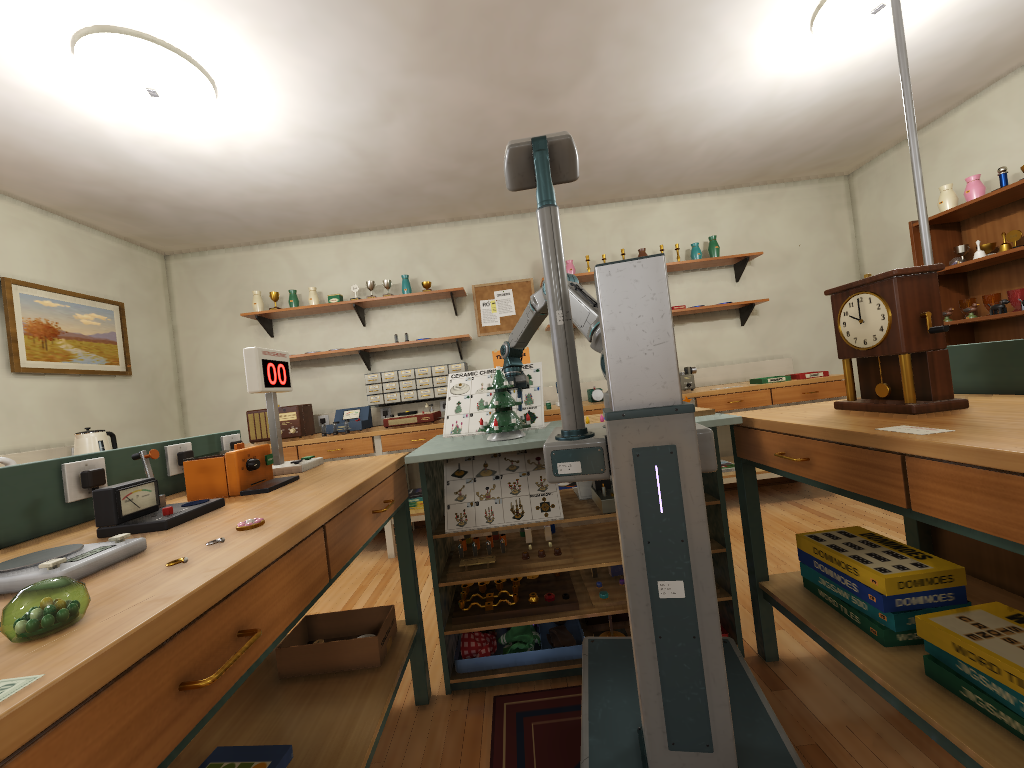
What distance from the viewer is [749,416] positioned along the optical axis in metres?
1.26

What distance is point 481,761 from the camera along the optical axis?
111.7cm

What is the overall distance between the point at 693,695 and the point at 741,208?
3553 millimetres

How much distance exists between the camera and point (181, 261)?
3198 mm

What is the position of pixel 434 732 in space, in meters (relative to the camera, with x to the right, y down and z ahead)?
(-0.243, 1.090, 1.232)

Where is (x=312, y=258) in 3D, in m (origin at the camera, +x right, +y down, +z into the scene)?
(-1.623, -1.021, 3.203)

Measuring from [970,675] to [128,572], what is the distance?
1535mm

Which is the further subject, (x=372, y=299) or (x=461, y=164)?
(x=372, y=299)

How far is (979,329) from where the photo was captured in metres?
2.44

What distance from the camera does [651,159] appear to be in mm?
2628

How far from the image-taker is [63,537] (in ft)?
2.50

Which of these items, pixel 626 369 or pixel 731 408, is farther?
pixel 731 408

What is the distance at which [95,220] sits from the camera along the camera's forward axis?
2558mm

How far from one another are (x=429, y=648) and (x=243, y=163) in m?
2.63

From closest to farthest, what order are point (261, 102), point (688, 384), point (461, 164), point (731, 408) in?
point (261, 102)
point (461, 164)
point (731, 408)
point (688, 384)

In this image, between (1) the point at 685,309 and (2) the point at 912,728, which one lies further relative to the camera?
(1) the point at 685,309

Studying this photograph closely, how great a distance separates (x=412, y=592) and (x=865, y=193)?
4204 mm

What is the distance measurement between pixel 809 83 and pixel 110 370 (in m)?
4.54

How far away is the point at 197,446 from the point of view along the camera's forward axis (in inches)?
47.24

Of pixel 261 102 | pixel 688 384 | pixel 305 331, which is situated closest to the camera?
pixel 261 102

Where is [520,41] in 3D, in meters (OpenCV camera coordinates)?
(0.035, -1.397, 1.606)

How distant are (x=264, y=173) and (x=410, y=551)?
7.511 feet

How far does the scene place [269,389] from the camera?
123.1 centimetres
